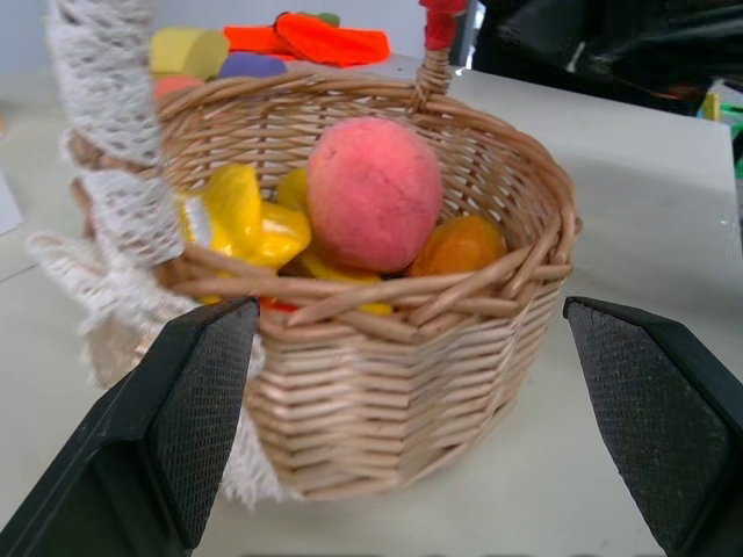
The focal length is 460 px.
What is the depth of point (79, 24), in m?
0.086
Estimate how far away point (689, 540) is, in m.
0.064
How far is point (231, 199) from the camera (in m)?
0.194
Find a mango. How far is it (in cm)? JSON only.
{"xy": [461, 244], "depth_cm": 21.4}
